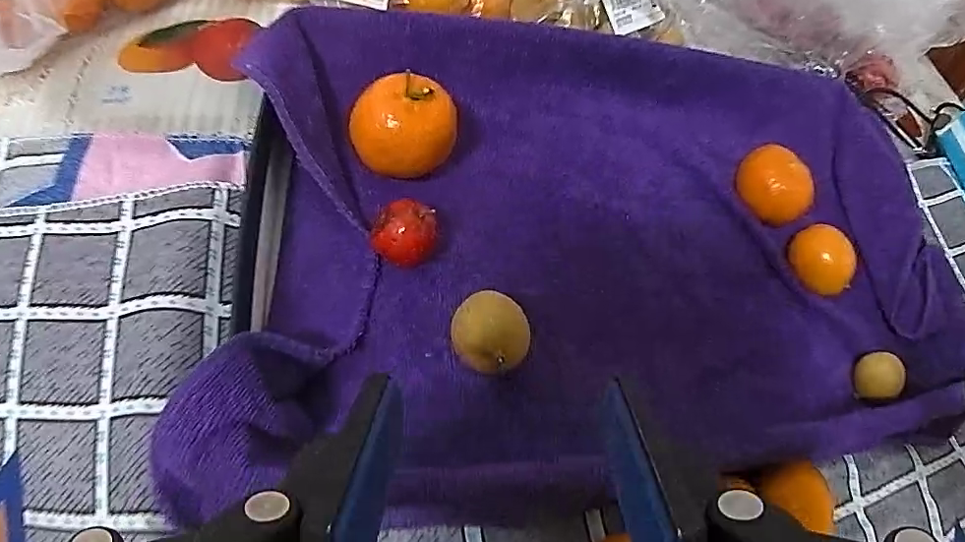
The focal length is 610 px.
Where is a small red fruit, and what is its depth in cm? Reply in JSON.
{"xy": [405, 226], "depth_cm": 21.4}
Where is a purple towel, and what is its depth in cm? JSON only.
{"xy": [586, 196], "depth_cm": 26.8}
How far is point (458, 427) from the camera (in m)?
0.197
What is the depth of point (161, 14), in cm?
28.2
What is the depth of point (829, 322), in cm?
25.8
